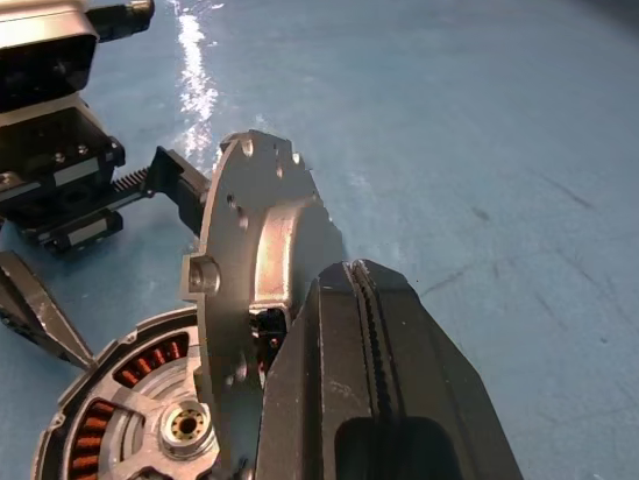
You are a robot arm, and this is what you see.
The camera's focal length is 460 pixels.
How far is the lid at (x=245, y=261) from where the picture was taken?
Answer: ~103mm
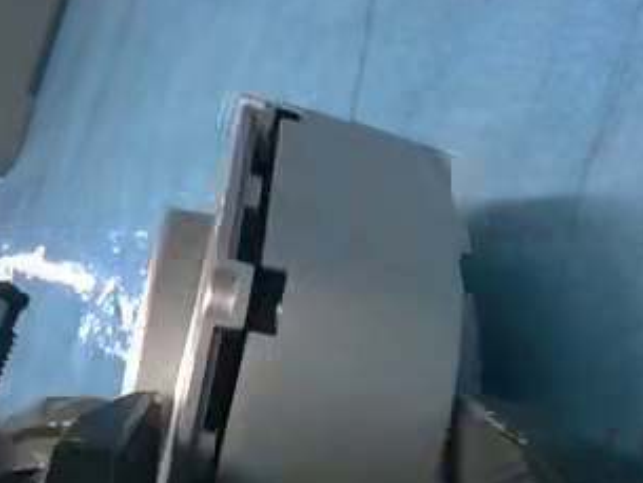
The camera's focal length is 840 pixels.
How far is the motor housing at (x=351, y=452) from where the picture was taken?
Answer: ~91mm
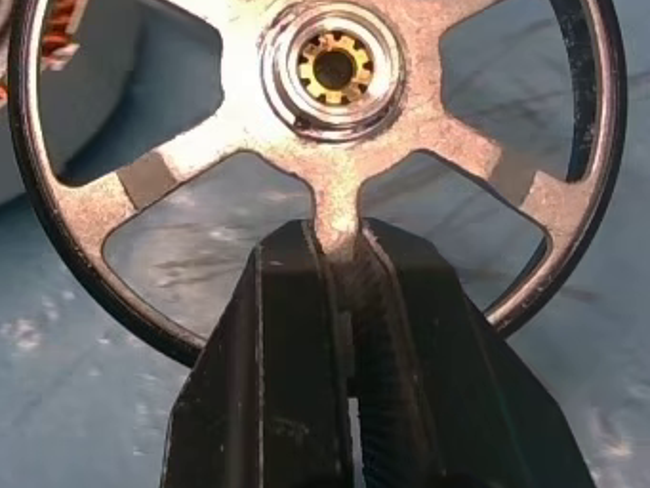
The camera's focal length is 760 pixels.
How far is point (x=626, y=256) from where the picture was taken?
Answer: ~146mm
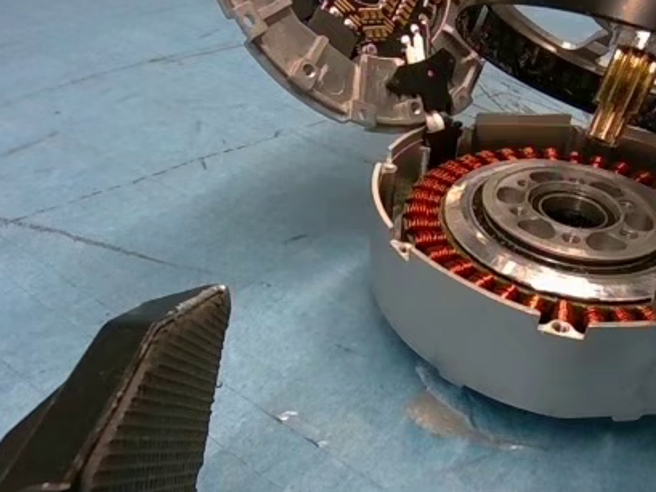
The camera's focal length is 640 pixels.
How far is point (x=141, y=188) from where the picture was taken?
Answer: ~190mm
